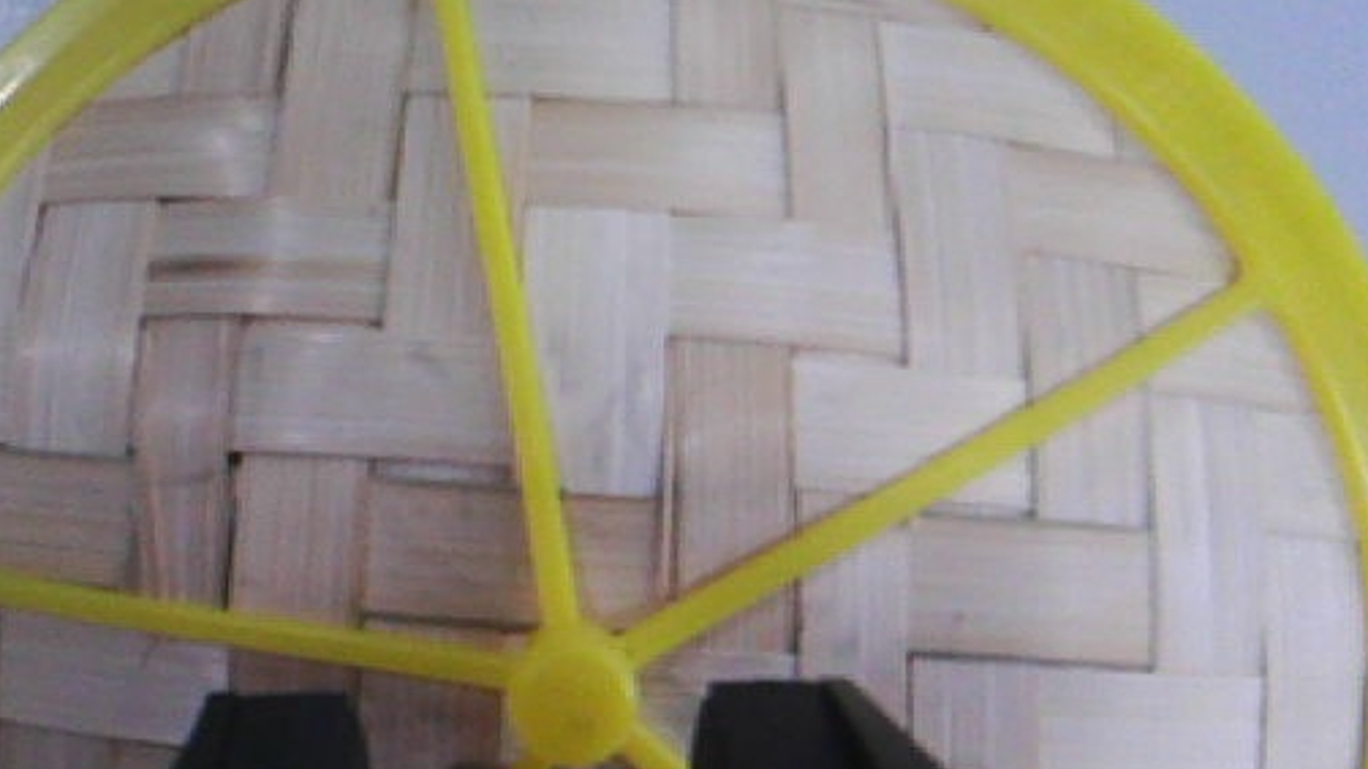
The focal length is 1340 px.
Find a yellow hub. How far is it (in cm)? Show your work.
Position in the image: (575, 688)
Edges: (544, 760), (606, 636)
Apparent span = √((606 - 544)² + (760 - 636)²) = 139 px
Real span ≈ 1.5 cm
Depth = focal length × real span / apparent span = 1340 × 1.5 / 139 = 14.5 cm
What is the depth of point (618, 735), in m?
0.144
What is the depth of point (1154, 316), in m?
0.163
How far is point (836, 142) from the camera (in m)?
0.164
